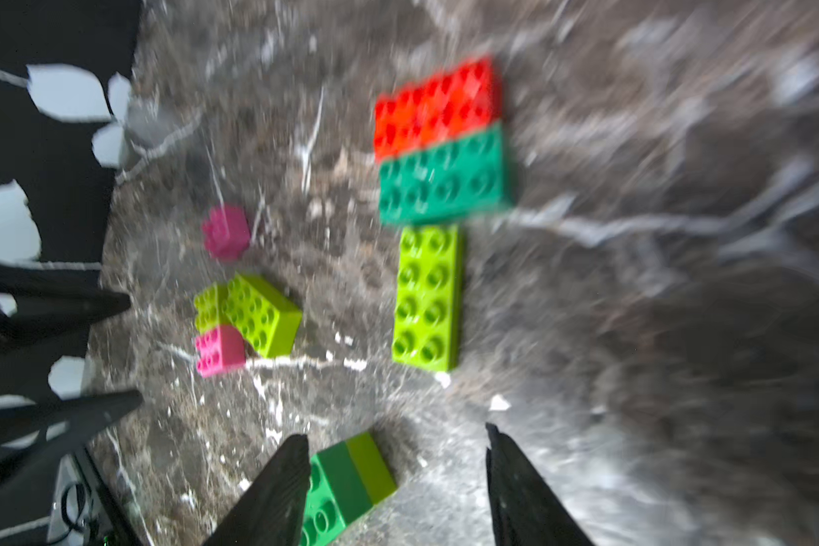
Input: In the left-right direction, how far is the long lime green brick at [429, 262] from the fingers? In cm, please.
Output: Right by 1.6 centimetres
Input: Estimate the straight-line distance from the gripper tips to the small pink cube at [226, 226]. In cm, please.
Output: Roughly 23.2 centimetres
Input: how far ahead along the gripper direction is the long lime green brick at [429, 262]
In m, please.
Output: Roughly 0.083 metres
